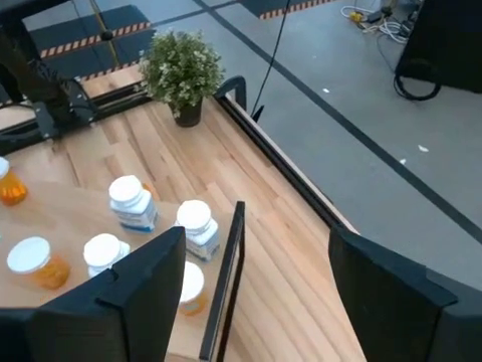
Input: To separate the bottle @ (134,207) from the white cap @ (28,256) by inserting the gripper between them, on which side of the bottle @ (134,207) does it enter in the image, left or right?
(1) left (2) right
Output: 1
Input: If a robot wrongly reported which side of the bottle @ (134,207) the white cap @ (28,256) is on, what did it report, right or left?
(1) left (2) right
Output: 2
